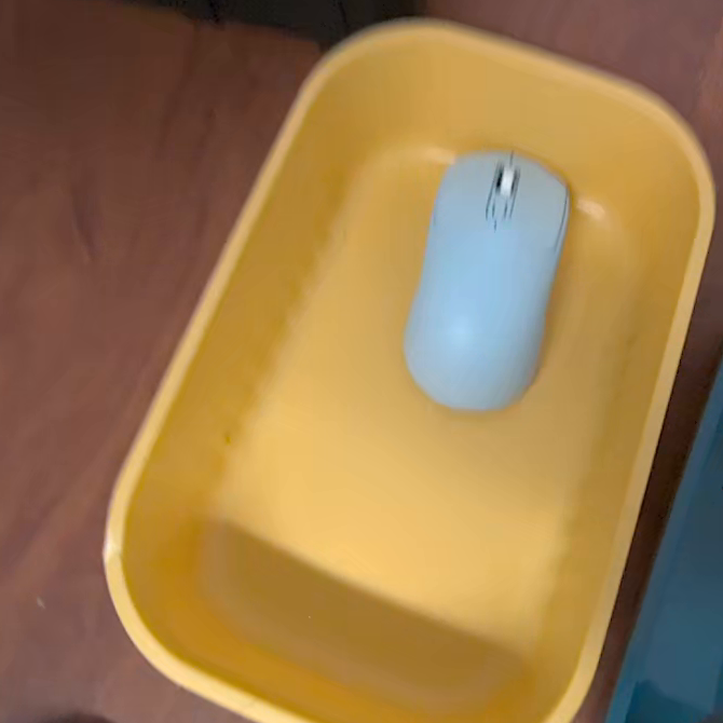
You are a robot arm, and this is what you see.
Would a person carrying the pale mouse at 503,202 over to the yellow storage box at 367,553 have to move it toward the right or the left side of the photo? -> left
Is the gripper opening of 5 inches too narrow to fit around the pale mouse at 503,202? (Y/N) -> N
To get the yellow storage box at 367,553 to the pale mouse at 503,202, which way does it have to go in the frame: down or up? -> up
